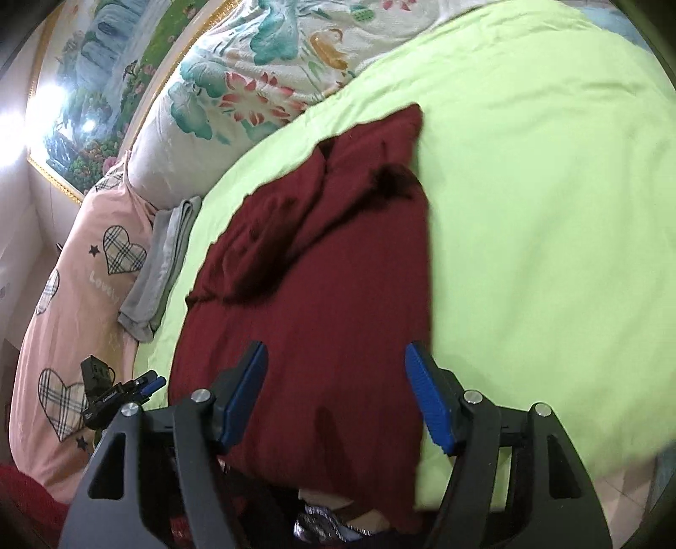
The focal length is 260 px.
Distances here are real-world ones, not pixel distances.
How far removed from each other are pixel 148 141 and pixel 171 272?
1.567 feet

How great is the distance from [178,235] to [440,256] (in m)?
0.81

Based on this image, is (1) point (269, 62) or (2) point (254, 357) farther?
(1) point (269, 62)

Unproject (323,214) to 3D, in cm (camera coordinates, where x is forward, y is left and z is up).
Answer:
(25.2, 1.0, 6.1)

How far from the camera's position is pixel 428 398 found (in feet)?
0.27

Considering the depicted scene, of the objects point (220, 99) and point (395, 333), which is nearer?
point (395, 333)

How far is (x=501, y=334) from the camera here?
11.8cm

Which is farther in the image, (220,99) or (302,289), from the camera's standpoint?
(220,99)

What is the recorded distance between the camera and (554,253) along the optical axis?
0.359ft

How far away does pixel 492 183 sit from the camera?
160mm

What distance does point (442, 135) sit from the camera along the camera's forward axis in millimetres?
222

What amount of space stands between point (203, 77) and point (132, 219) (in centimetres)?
62.8

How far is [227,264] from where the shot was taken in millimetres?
322

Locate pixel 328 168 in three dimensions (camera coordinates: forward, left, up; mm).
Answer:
(309, 6, 138)

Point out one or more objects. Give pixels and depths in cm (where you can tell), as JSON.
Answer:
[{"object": "pink heart-print pillow", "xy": [72, 287]}, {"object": "floral quilt", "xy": [262, 80], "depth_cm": 50.9}]

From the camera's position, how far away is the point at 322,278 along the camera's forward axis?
8.86 inches

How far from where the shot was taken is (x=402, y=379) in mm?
137

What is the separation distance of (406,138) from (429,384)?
0.774 feet
